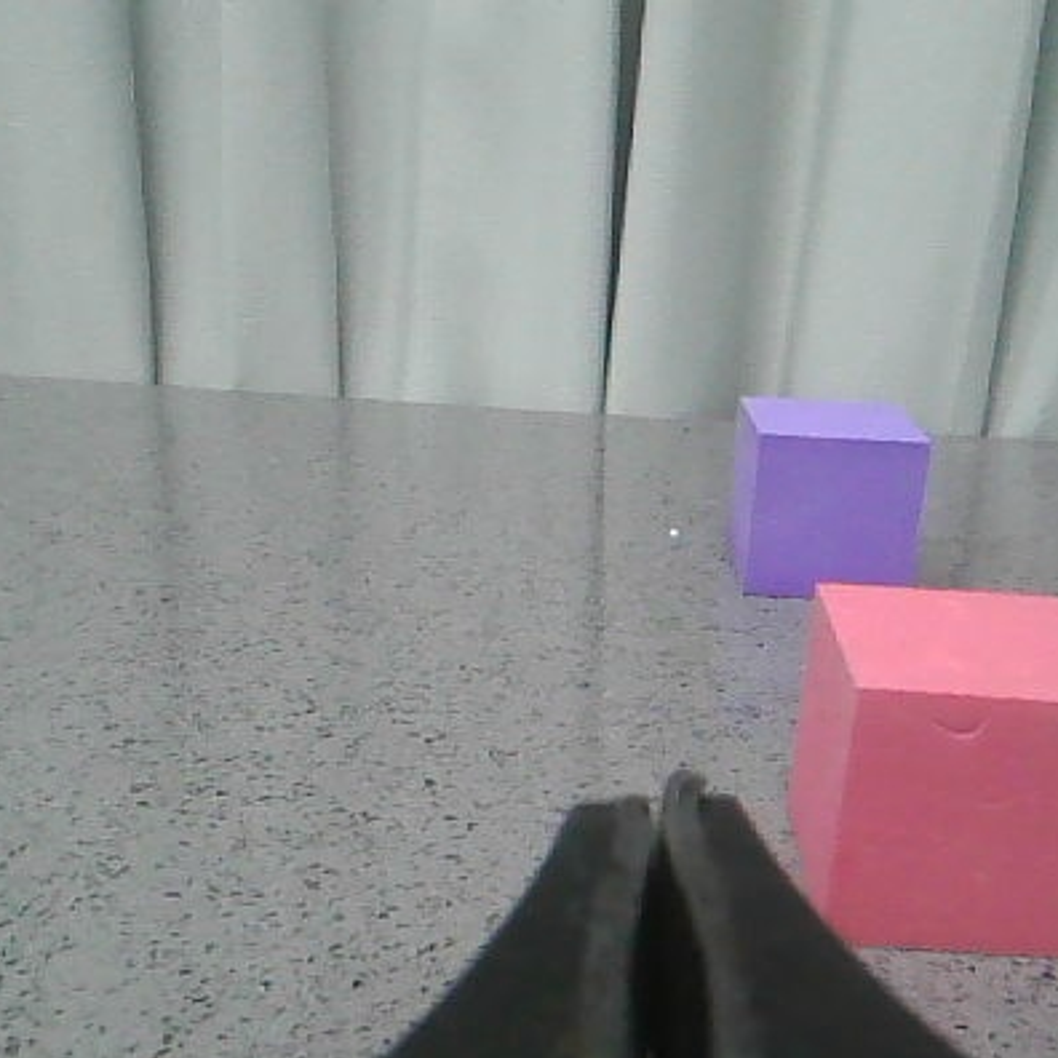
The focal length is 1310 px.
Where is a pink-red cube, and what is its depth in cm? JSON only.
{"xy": [973, 728], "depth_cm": 26.4}
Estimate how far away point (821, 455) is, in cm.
45.7
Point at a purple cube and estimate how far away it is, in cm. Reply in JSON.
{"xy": [829, 474], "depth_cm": 45.9}
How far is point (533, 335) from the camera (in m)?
0.689
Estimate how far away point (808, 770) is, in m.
0.310
